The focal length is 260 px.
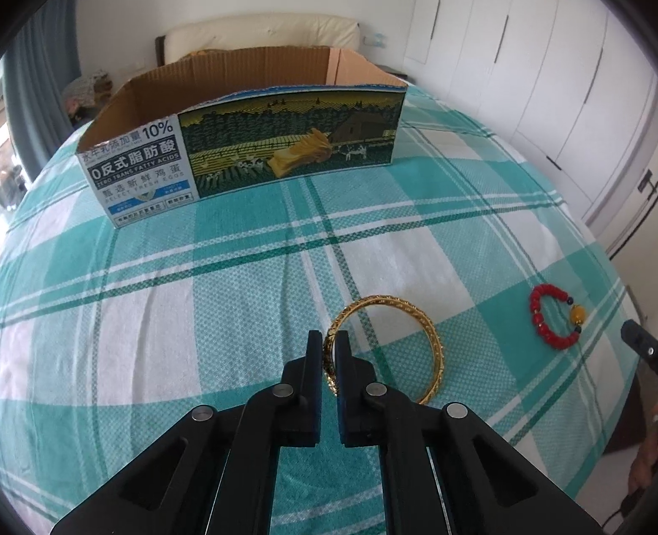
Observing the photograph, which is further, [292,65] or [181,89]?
[292,65]

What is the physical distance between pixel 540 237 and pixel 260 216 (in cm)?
28.2

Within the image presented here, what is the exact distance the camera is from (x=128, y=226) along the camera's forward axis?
17.0 cm

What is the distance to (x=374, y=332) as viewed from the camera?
0.141m

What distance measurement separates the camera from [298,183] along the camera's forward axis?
8.37 inches

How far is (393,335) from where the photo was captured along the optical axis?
140 millimetres

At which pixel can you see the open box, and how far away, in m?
(286, 132), 0.176 m

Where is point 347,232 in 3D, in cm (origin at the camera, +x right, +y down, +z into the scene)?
(1.3, -2.5, 18.4)

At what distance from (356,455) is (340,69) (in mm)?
401

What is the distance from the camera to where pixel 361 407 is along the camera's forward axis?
0.072m

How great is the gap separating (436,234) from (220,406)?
7.37 inches

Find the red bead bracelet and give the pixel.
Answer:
[543, 326]

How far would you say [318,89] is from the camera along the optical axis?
15.4cm

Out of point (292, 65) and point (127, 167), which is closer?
point (127, 167)

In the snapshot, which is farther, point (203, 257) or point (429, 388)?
point (203, 257)

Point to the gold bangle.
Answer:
(433, 341)

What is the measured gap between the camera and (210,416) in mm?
61

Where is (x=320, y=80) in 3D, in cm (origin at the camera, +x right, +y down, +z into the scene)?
(-1.1, -27.3, 30.9)

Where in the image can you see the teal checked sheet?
[244,288]

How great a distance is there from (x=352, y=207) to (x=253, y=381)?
143 mm

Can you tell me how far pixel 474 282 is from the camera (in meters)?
0.168
